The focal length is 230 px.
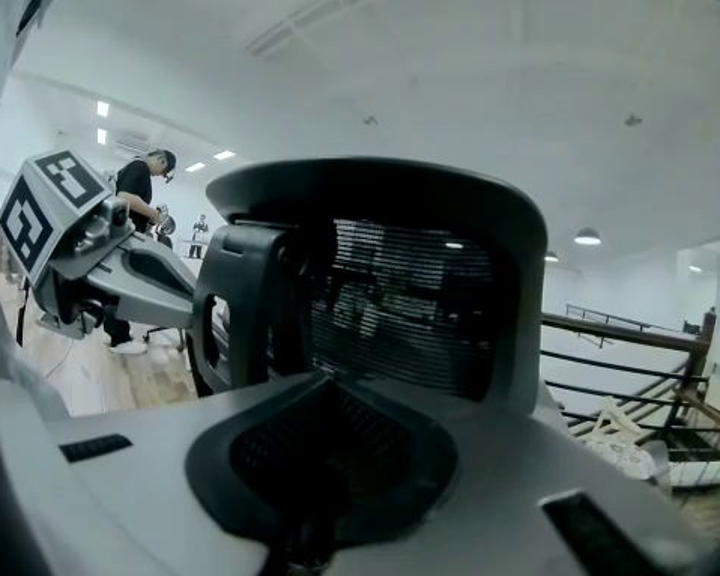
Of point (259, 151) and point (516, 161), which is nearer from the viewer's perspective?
point (259, 151)

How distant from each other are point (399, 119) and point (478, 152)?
1453mm

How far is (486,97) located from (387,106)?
1315 mm

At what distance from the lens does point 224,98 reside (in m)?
1.625

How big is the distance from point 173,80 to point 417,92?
2794 mm

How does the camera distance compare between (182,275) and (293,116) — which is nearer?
(182,275)

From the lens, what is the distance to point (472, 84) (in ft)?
6.350

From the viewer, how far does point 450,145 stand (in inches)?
124.57

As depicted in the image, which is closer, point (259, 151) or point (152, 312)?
point (152, 312)

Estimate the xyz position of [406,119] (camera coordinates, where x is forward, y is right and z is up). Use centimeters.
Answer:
(277.3, 74.9, 241.8)

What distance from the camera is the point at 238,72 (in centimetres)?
158.1

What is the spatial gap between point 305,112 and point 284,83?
46.7 cm

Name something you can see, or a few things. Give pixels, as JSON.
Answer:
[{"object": "mesh", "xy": [412, 300]}]

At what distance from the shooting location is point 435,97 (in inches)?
88.88

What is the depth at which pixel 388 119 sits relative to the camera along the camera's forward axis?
2.819 metres

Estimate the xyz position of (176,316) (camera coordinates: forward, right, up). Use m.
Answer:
(0.136, -0.133, -0.025)

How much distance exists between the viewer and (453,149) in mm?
3251

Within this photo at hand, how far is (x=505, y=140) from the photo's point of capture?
2.714 metres
